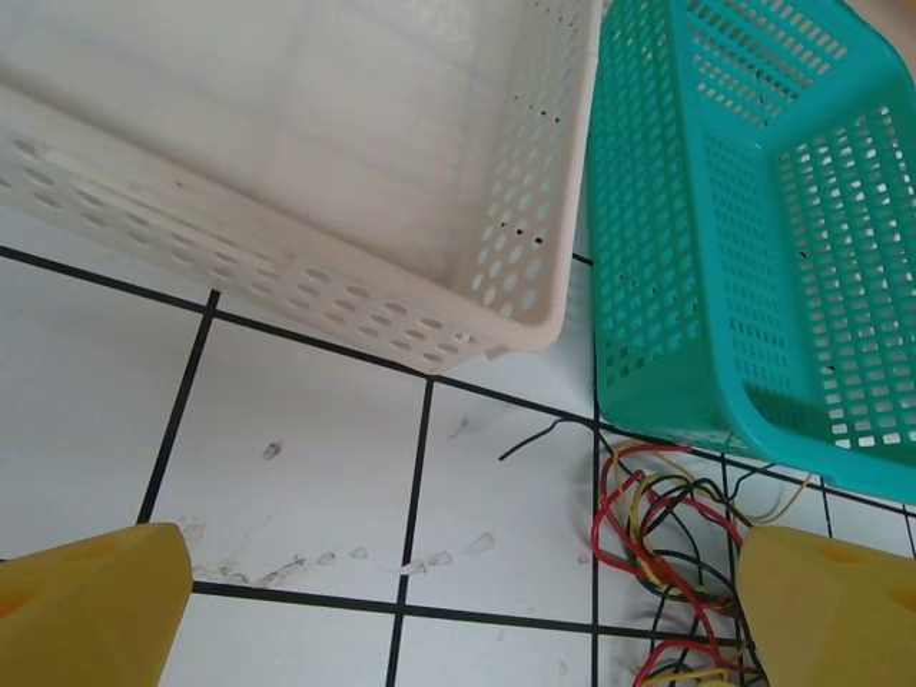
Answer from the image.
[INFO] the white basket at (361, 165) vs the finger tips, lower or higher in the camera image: higher
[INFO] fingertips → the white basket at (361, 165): 9.1 in
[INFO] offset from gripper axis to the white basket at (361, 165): left by 1.9 in / up by 1.1 in
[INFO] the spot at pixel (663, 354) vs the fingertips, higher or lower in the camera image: higher
